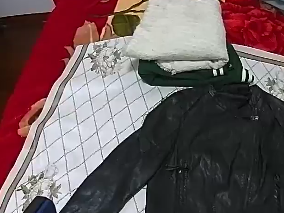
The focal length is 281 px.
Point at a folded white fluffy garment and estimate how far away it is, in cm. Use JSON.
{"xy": [179, 33], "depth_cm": 99.7}
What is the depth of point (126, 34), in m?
1.261
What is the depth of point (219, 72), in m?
1.033
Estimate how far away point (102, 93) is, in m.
1.074
